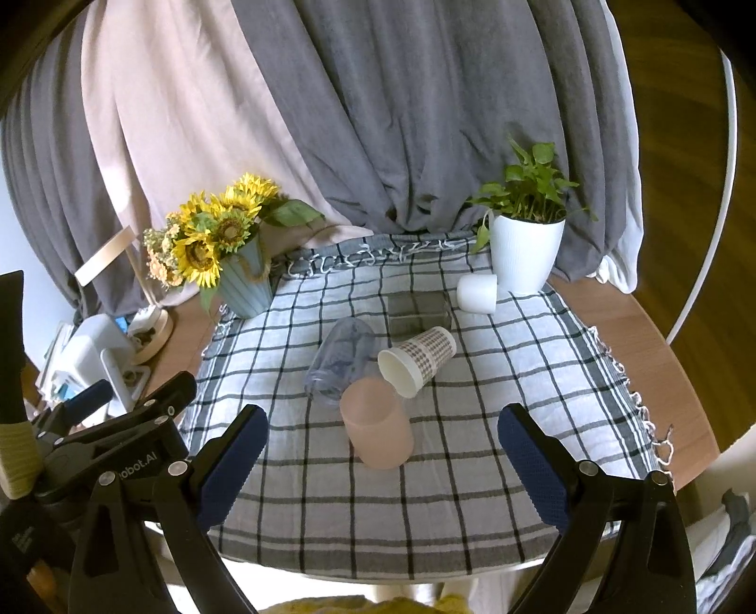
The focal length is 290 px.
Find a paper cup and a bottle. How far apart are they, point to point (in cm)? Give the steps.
Paper cup: at (419, 362), depth ≈ 36.2 cm
Bottle: at (341, 362), depth ≈ 39.8 cm
Difference across the image ≈ 10.3 cm
Depth difference = 39.8 - 36.2 = 3.6 cm
Distance = √(difference across the image² + depth difference²) = √(10.3² + 3.6²) = 10.9 cm
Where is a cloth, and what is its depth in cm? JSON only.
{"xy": [425, 472], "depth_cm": 30.7}
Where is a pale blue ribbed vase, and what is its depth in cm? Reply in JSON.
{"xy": [247, 288], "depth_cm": 53.7}
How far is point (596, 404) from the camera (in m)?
0.315
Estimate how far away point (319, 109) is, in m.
0.448
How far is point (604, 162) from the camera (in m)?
0.363
